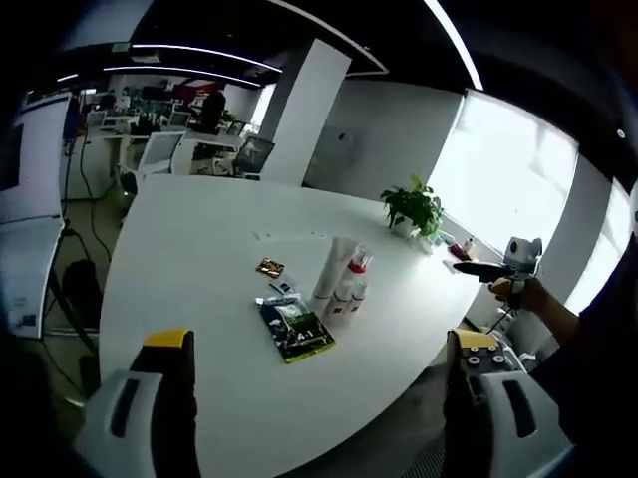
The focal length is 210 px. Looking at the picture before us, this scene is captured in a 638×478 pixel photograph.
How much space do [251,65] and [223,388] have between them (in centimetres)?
640.6

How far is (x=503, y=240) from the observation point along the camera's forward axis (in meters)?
1.72

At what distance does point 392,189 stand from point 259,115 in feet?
14.83

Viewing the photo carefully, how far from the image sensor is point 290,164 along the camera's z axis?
3.06m

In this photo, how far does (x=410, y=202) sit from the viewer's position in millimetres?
1095

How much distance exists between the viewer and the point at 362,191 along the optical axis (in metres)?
3.19

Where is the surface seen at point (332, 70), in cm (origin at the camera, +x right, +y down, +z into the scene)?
(14.4, -252.0, 238.5)

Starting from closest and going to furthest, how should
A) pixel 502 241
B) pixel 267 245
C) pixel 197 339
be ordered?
pixel 197 339
pixel 267 245
pixel 502 241

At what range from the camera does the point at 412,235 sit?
3.915 ft

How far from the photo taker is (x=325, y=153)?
3.75 metres

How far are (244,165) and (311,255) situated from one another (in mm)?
1884

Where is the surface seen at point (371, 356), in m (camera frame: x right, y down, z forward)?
(0.104, 0.251, 0.394)

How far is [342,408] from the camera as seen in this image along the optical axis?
26.9cm

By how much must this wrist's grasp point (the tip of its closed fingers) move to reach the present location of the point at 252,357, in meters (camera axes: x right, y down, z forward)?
(-0.119, 0.154, 0.185)

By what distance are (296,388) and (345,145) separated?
3656mm

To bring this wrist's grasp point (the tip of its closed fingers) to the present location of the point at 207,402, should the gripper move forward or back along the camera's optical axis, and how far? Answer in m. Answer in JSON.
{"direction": "forward", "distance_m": 0.079}

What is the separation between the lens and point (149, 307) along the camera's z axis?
285 mm

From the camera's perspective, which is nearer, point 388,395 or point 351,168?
point 388,395

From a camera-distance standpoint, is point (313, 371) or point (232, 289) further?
point (232, 289)

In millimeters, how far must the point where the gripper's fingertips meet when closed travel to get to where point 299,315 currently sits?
331

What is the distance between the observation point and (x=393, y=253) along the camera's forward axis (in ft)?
3.06

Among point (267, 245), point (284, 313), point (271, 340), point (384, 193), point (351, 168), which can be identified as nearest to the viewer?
point (271, 340)

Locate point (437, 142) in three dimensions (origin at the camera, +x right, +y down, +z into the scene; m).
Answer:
(1.496, -1.262, 2.250)

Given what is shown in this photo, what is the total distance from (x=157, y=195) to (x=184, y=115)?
3.54 m

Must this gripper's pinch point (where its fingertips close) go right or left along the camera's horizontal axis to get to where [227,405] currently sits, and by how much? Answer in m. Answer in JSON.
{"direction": "left", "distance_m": 0.138}

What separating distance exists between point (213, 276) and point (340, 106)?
4.04 metres

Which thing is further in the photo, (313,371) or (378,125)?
(378,125)
